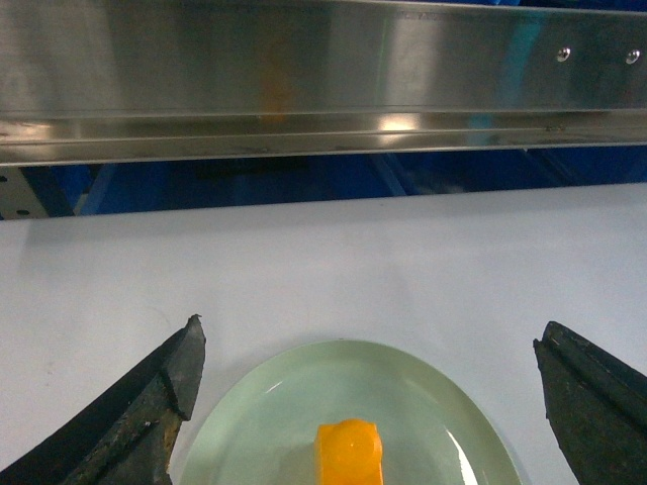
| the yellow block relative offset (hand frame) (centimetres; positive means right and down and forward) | [+0.0, +10.7, +4.0] |
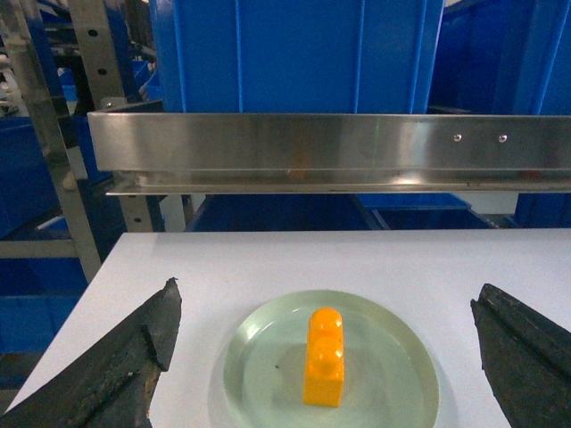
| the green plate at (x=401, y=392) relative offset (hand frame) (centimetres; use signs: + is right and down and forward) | [+8.6, +21.0, +11.3] |
